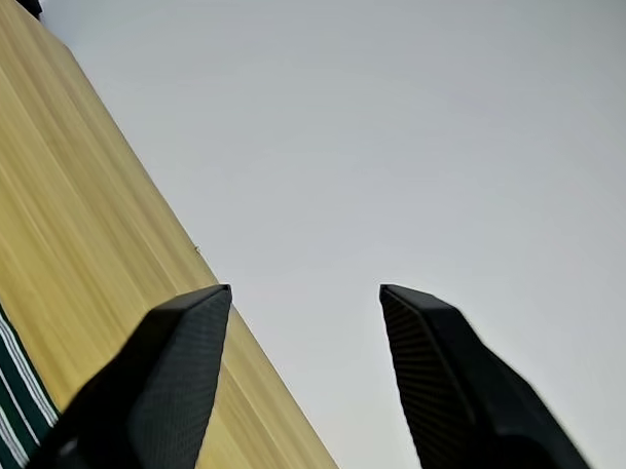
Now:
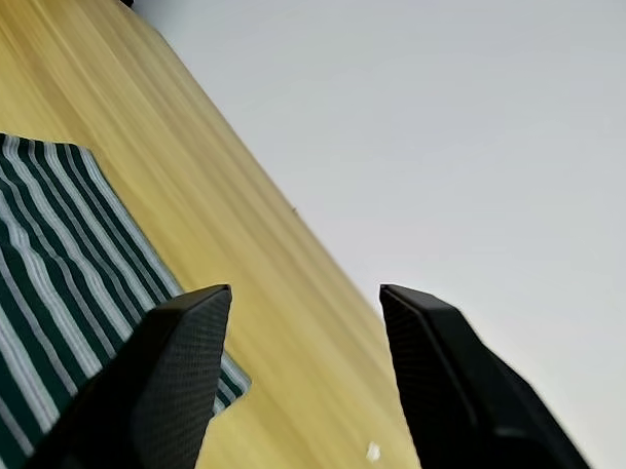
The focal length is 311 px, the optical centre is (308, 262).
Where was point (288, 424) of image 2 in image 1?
out of view
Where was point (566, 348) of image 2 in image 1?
hidden
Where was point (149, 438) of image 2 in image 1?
on the gripper
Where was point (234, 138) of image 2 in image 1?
[137, 168]
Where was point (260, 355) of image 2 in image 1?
hidden
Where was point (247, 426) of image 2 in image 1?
out of view
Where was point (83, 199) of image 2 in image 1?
out of view
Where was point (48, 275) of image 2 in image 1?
out of view
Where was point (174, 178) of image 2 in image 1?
[46, 211]
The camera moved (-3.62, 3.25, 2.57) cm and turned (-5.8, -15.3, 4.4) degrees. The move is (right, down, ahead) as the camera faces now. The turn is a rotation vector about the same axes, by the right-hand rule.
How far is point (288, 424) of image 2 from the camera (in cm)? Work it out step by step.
Match in image 1: out of view, so can't triangulate
Depth by eye: about 30.6 cm
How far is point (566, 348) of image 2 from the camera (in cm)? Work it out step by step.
Match in image 1: hidden, so can't triangulate
Depth by eye: about 59.9 cm
